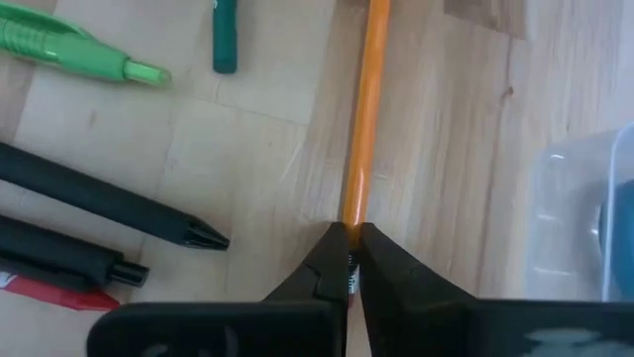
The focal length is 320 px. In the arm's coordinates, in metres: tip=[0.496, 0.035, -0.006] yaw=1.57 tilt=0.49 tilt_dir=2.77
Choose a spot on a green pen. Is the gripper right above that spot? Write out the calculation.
Green pen: pixel (69, 55)
Going straight down, the gripper lands at: (346, 234)
Error right in the picture: about -0.086 m
Error up in the picture: about 0.053 m
Picture right, in the arm's axes = (cos(yaw), sin(yaw)) = (cos(1.57), sin(1.57)) = (0.001, 1.000)
Picture up, in the arm's axes = (-sin(yaw), cos(yaw)) = (-1.000, 0.001)
Move = error right * picture right + error up * picture up = -0.086 * (0.001, 1.000) + 0.053 * (-1.000, 0.001) = (-0.053, -0.086) m
Target = tip + move = (0.496, 0.035) + (-0.053, -0.086) = (0.443, -0.051) m
Length of the move = sqrt((-0.053)^2 + (-0.086)^2) = 0.101 m
Lined up (within 0.02 m)? 0.101 >= 0.02, so no
